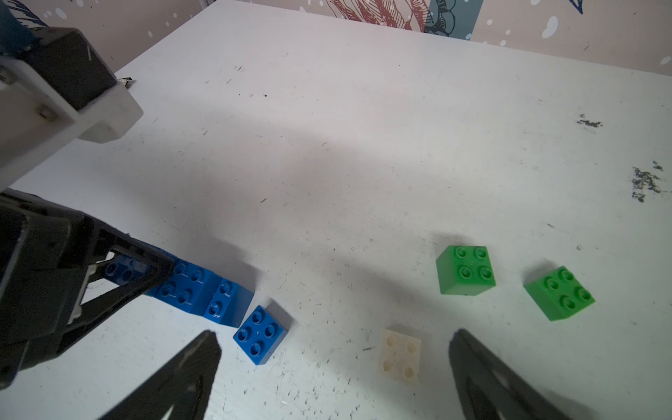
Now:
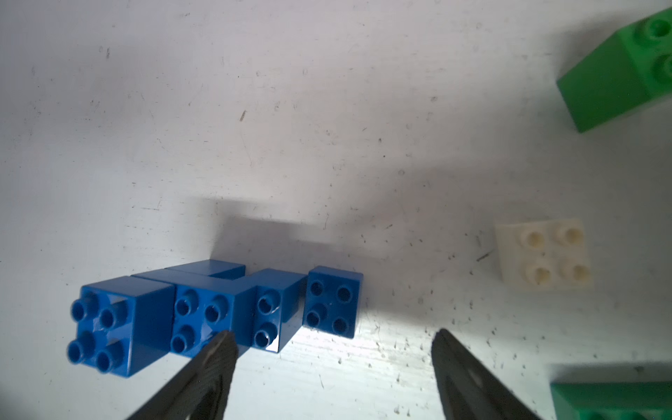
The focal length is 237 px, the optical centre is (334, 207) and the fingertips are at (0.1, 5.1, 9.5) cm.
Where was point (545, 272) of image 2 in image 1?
[389, 364]
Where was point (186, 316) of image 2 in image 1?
[178, 275]
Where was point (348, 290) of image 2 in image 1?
[272, 329]
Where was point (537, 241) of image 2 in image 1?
[391, 342]
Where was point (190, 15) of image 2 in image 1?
[262, 137]
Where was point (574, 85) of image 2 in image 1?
[440, 265]
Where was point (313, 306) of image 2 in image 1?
[246, 327]
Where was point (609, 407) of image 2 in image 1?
out of view
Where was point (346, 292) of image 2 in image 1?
[271, 330]
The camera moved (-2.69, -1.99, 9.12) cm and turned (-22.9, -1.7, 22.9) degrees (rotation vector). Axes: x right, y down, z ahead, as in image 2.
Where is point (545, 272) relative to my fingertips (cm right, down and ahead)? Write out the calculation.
Match in image 1: (389, 364)
Lens distortion: small
Without the rotation = (389, 364) rotated by (22.9, 1.7, -22.9) degrees = (421, 225)
Disparity in x = 421 - 545 = -124 px
Pixels from centre = 421 - 334 = 87 px
Depth = (focal length · move right - pixels from centre · move ahead) / disparity = (237 · (-2.69) - 87 · 9.12) / (-124) = (-637.53 - 793.44) / (-124) = -1430.97 / (-124) = 11.5 cm
Right of the camera ≈ 10.3 cm
Down from the camera ≈ 3.0 cm
From the fingertips = (right, down, depth) - fingertips = (10.3, 3.0, 11.5) - (0.1, 5.1, 9.5) = (10.2, -2.1, 2.0) cm
Between the fingers? no
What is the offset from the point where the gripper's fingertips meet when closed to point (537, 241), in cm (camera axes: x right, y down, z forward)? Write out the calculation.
Match in image 1: (391, 342)
Lens distortion: small
Without the rotation = (391, 342) rotated by (22.9, 1.7, -22.9) degrees = (418, 208)
Disparity in x = 418 - 537 = -119 px
Pixels from centre = 418 - 334 = 84 px
Depth = (focal length · move right - pixels from centre · move ahead) / disparity = (237 · (-2.69) - 84 · 9.12) / (-119) = (-637.53 - 766.08) / (-119) = -1403.61 / (-119) = 11.8 cm
Right of the camera = (x - centre x) · depth / focal length = (537 - 334) · 11.8 / 237 = 10.1 cm
Down from the camera = (y - centre y) · depth / focal length = (241 - 207) · 11.8 / 237 = 1.7 cm
From the fingertips = (right, down, depth) - fingertips = (10.1, 1.7, 11.8) - (0.1, 5.1, 9.5) = (10.0, -3.4, 2.3) cm
Between the fingers? no
